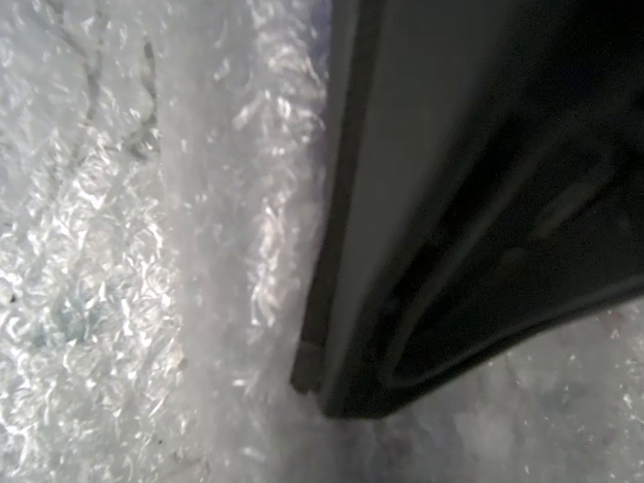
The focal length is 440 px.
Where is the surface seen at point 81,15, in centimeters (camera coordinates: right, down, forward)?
(-6.8, -6.0, 13.6)

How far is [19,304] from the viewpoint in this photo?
123mm

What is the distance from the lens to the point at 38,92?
13.0cm

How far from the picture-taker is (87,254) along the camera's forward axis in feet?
0.42

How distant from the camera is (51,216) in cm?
12.7

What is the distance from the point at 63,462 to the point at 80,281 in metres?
0.05

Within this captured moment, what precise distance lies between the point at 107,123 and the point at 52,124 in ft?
0.04

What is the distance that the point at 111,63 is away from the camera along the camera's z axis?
13.6 cm

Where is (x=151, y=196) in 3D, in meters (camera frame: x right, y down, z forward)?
(-0.049, -0.012, 0.135)

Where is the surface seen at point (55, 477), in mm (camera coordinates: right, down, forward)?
(-71, 60, 120)

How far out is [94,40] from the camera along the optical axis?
5.34 inches

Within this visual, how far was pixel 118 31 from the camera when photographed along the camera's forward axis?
0.14m

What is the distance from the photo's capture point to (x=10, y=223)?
0.409ft

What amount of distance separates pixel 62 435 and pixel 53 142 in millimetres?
75

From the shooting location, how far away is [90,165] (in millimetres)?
132

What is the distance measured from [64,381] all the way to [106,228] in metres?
0.04
